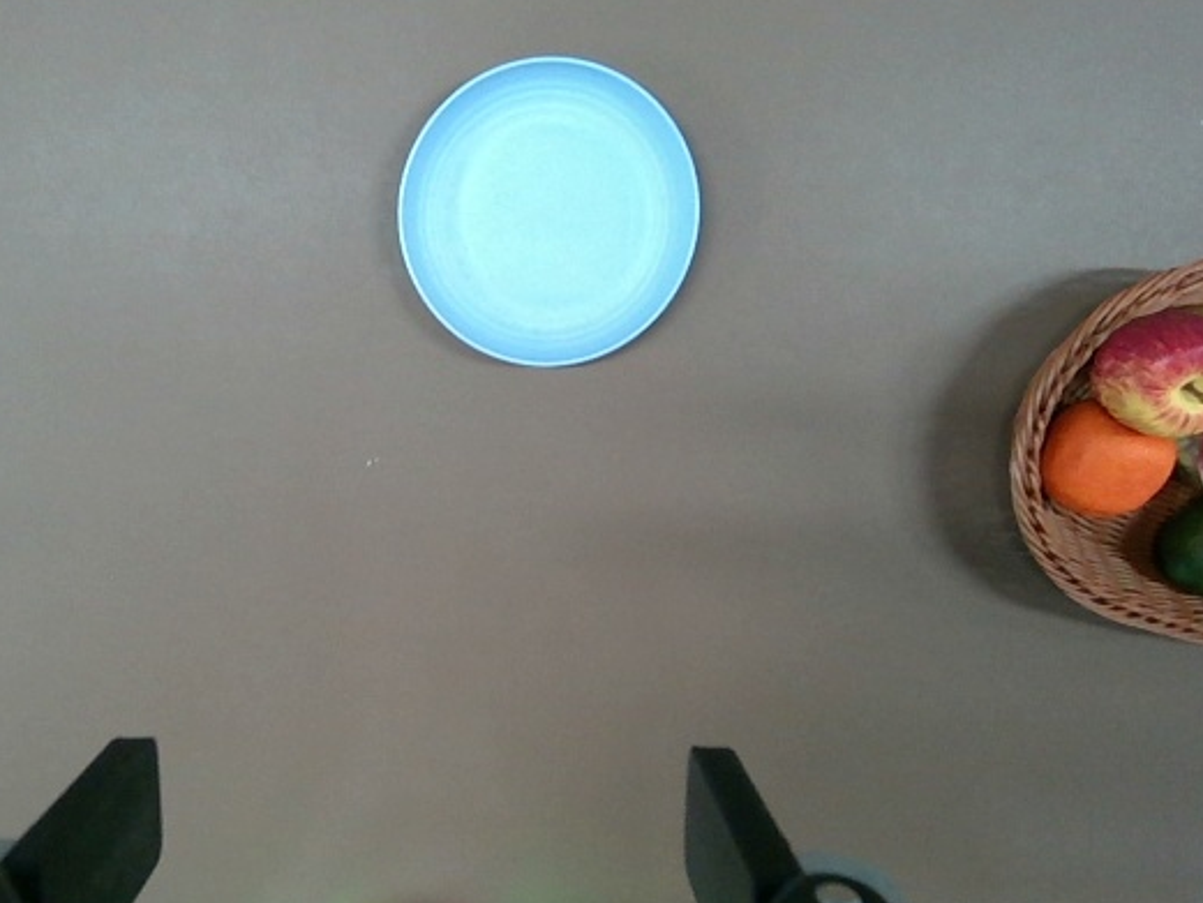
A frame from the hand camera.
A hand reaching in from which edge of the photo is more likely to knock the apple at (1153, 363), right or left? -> Right.
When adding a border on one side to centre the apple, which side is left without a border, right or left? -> Left.
